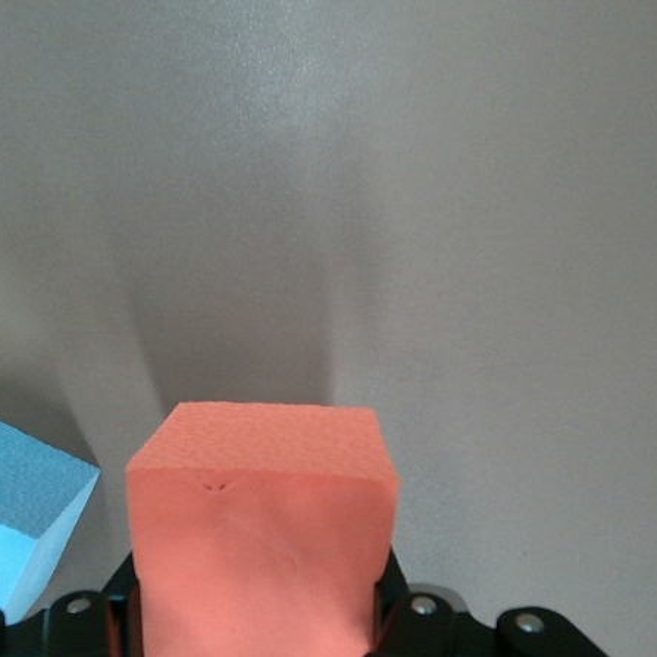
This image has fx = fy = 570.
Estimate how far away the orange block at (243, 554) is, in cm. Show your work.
Real span ≈ 5.5 cm
Edges: (134, 554), (387, 554)
Apparent span = 387 - 134 = 253 px
Distance = focal length * real span / apparent span = 570 * 5.5 / 253 = 12.4 cm
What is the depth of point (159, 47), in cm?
20.5
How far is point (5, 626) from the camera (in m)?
0.11
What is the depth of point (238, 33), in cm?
20.4
